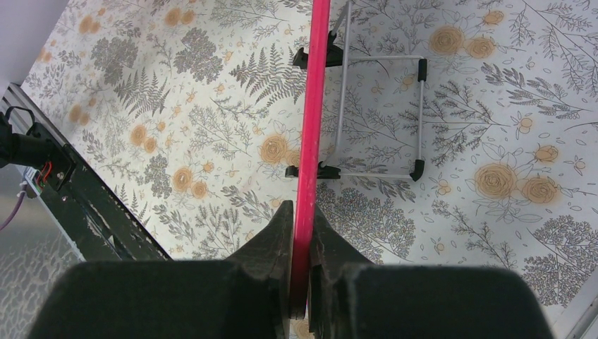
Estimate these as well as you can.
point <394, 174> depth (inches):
15
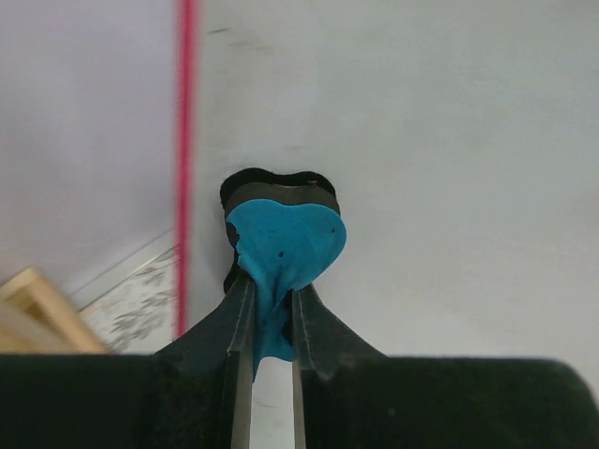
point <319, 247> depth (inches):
5
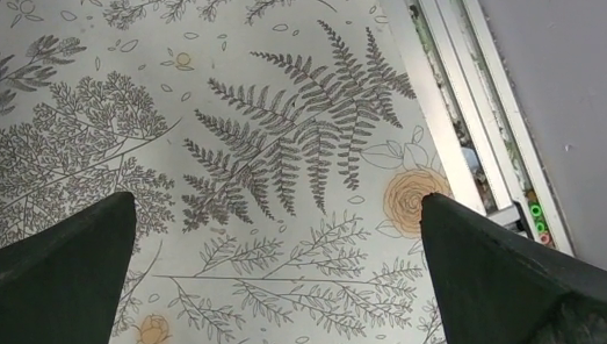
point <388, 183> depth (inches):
12
